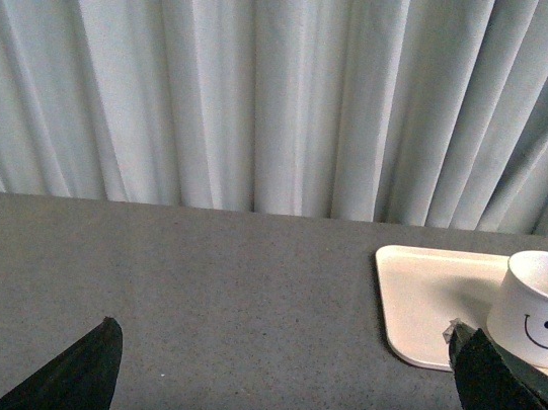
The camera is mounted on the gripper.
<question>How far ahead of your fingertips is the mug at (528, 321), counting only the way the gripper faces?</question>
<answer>209mm</answer>
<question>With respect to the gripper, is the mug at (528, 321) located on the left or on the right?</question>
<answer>right</answer>
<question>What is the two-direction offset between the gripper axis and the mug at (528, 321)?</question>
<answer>right by 252mm and down by 173mm</answer>
